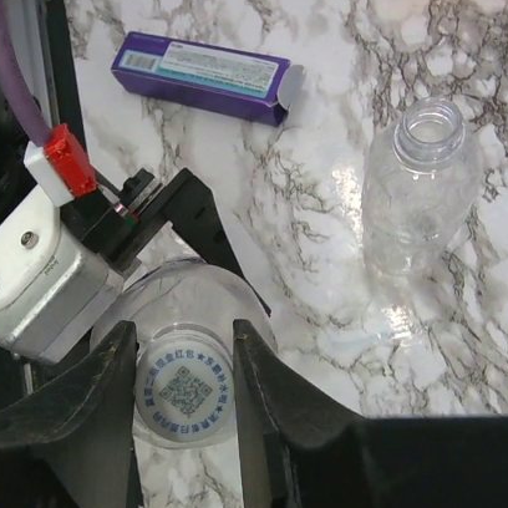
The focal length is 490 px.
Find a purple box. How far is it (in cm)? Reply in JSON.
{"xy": [250, 86], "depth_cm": 44.8}
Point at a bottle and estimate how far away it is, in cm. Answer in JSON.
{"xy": [422, 164], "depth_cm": 23.0}
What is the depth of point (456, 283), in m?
0.390
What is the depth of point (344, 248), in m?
0.425
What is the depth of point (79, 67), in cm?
57.7
